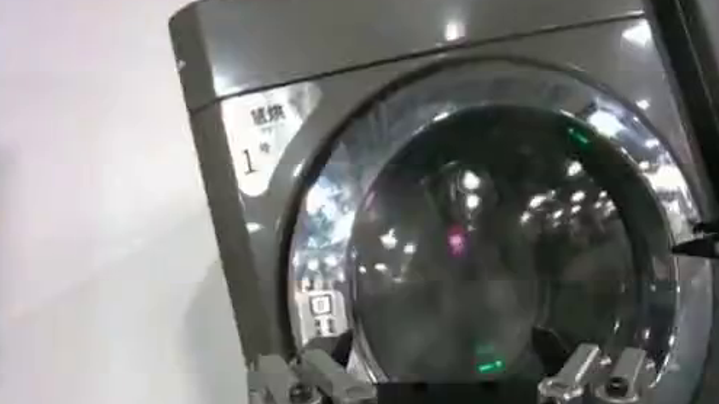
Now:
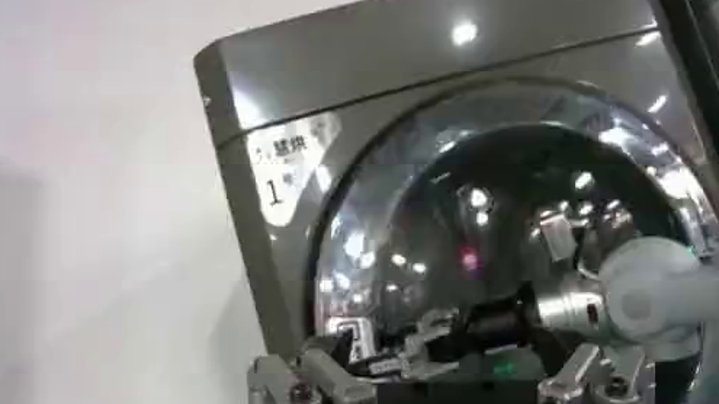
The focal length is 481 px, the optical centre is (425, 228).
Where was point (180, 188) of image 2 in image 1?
[154, 164]
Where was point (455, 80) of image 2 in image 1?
[440, 56]
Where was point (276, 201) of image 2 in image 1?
[251, 170]
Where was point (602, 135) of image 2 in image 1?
[587, 121]
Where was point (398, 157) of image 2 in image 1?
[379, 132]
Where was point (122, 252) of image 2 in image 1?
[91, 228]
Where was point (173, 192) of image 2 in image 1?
[147, 168]
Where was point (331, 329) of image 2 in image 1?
[302, 302]
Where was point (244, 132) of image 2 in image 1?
[220, 99]
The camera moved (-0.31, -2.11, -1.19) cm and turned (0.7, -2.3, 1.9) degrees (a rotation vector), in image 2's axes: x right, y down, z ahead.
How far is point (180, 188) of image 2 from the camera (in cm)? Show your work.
In image 1: (154, 164)
Lens distortion: small
Corrected for the turn = (154, 164) rotated by (-0.7, 2.3, -1.9) degrees = (177, 180)
Disparity in y = 180 − 188 = -8 px, too small to triangulate
Estimated depth ≈ 132.0 cm
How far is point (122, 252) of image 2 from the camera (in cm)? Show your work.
In image 1: (91, 228)
Lens distortion: small
Corrected for the turn = (91, 228) rotated by (-0.7, 2.3, -1.9) degrees = (119, 244)
Disparity in y = 244 − 252 = -8 px, too small to triangulate
Estimated depth ≈ 126.3 cm
